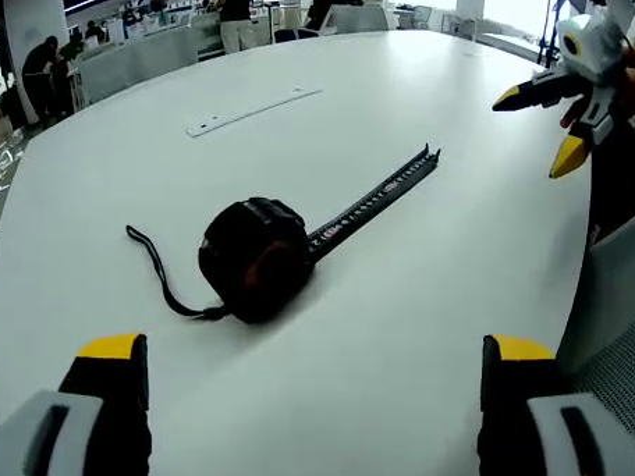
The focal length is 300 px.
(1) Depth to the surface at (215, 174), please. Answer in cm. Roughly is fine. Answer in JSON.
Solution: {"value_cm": 37}
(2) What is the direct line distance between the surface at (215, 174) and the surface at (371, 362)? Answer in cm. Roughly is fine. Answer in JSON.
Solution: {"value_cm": 30}
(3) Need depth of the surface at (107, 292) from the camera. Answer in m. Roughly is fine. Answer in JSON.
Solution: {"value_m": 0.24}
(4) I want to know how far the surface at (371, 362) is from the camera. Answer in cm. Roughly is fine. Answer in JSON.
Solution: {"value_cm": 21}
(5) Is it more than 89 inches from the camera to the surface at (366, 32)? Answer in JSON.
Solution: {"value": false}
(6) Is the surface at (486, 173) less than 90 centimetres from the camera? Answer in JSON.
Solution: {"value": true}
